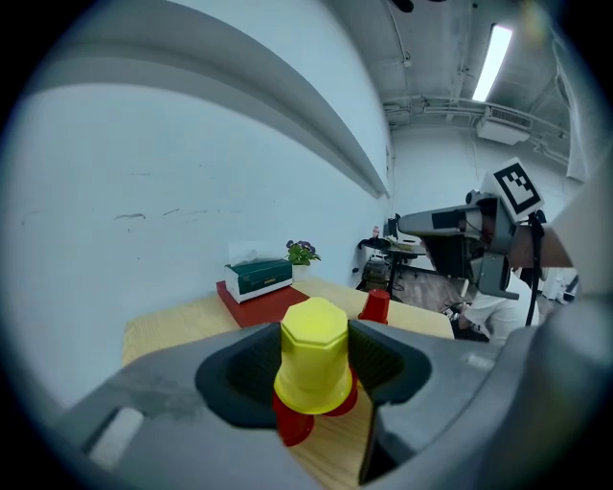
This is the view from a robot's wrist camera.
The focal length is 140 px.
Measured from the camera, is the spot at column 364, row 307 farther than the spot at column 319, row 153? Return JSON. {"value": false}
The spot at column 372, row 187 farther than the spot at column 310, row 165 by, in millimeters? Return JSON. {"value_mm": 1151}
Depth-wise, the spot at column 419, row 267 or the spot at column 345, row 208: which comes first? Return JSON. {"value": "spot at column 345, row 208"}
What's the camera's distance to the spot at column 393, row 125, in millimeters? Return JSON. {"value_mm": 2267}
